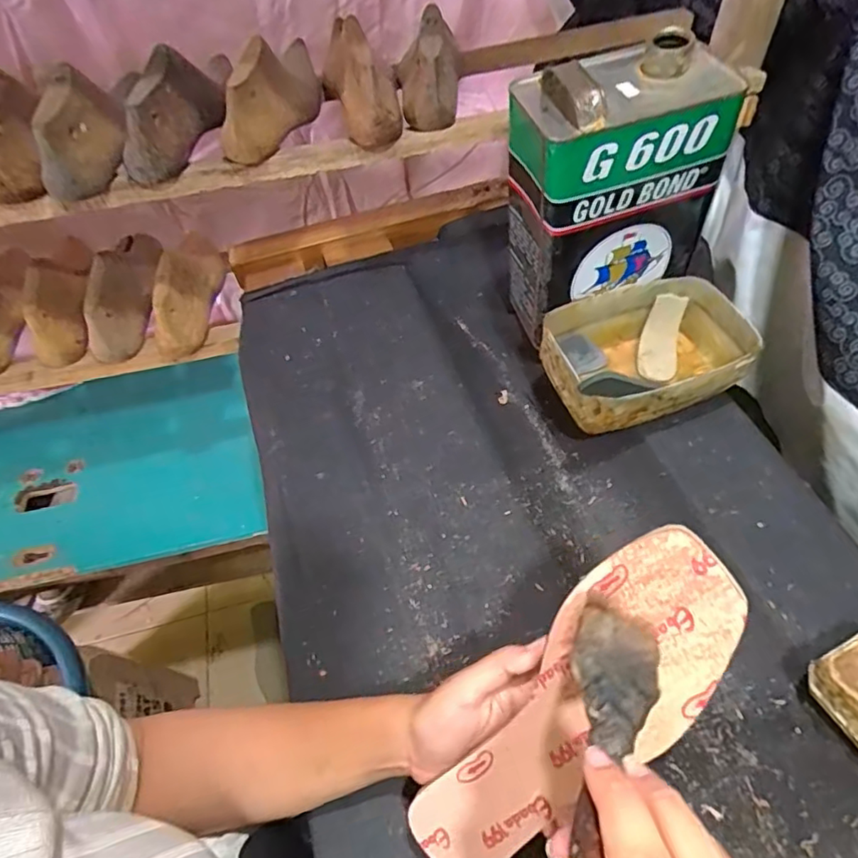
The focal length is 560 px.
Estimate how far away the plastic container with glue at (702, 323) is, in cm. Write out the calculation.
Opposite edges: (549, 382), (744, 317)
Actual size ≈ 19.9 cm
Size in the image = sqrt((744 - 549)^2 + (382 - 317)^2) = 206 px
Depth = focal length * actual size / size in the image = 560 * 19.9 / 206 = 54.1 cm
